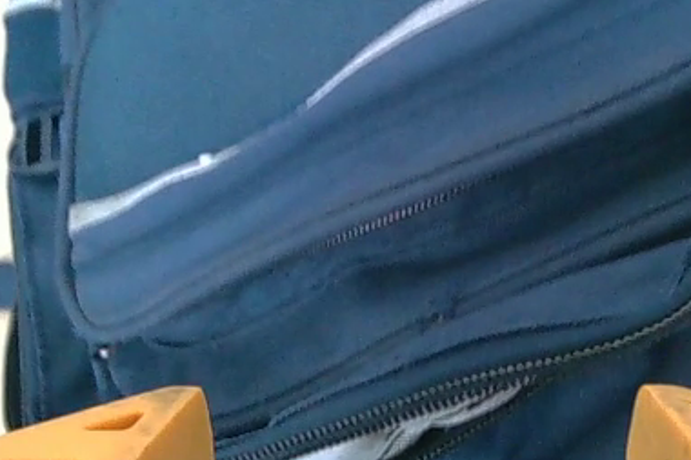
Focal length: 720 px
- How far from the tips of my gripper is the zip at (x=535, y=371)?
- Something like 3.7 centimetres.
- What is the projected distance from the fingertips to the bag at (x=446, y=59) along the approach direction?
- Something like 9.8 centimetres.
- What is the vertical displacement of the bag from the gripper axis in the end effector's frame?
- Approximately 1.7 centimetres up.
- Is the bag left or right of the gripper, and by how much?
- Estimate: 0.5 centimetres right.
